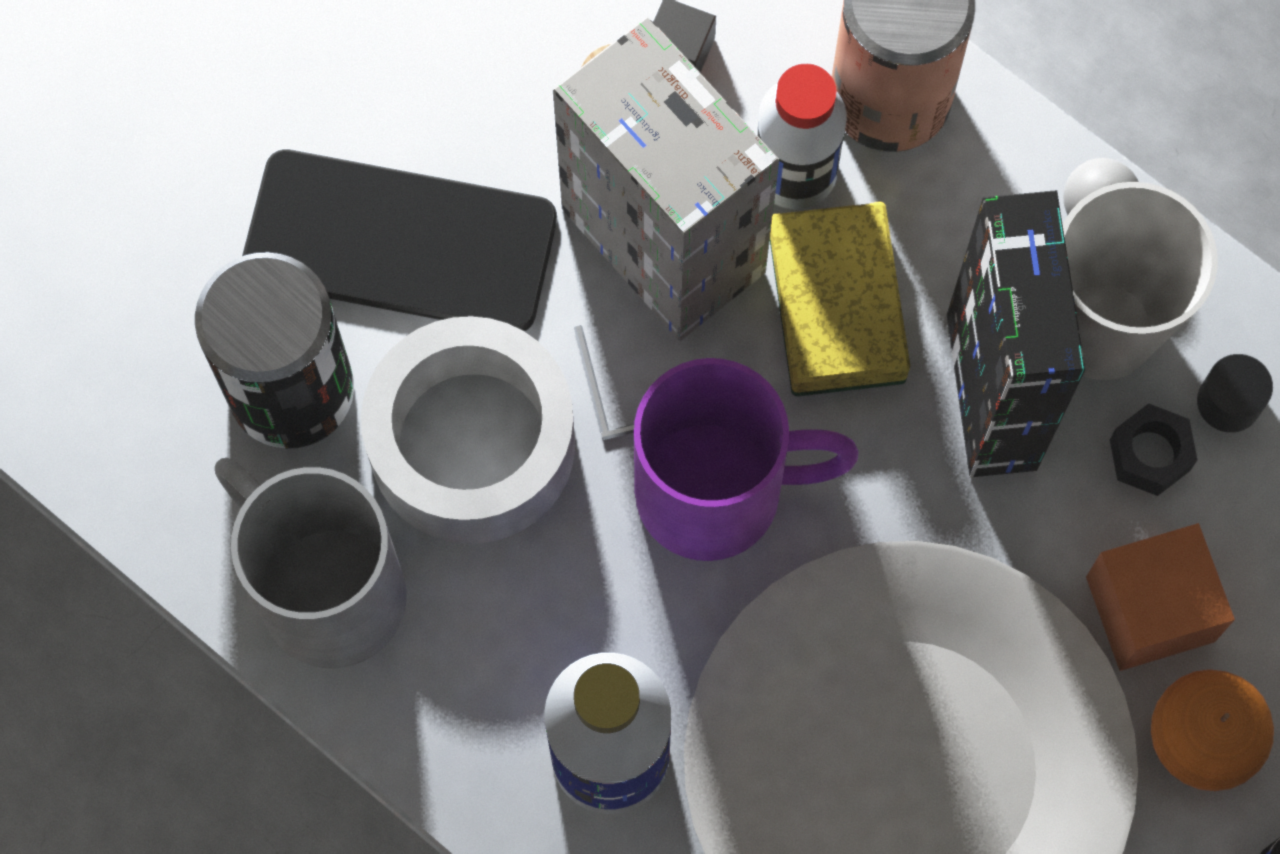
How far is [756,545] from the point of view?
57.85 inches

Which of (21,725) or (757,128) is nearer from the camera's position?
(757,128)

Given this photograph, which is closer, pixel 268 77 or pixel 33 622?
pixel 268 77

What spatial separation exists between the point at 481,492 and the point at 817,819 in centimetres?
23.3

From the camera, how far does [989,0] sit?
7.625 ft

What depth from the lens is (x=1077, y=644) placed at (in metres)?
1.43

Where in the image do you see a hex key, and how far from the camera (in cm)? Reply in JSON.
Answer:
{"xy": [595, 390], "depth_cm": 148.9}

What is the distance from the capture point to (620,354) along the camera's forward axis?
149.9 centimetres

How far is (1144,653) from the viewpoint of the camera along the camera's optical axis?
1420mm

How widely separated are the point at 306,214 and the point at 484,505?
20.1 cm

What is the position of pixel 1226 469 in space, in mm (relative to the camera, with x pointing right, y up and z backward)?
(303, -22, -1481)

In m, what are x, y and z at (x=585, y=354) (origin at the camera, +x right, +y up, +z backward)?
(-0.028, 0.038, -1.495)

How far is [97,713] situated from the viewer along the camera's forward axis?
2.16 m

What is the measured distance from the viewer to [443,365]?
147.3cm

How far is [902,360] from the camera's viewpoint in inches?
57.89

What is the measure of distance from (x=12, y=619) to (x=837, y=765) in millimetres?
942

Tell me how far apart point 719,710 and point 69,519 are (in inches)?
13.76

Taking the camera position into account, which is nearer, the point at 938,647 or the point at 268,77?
the point at 938,647
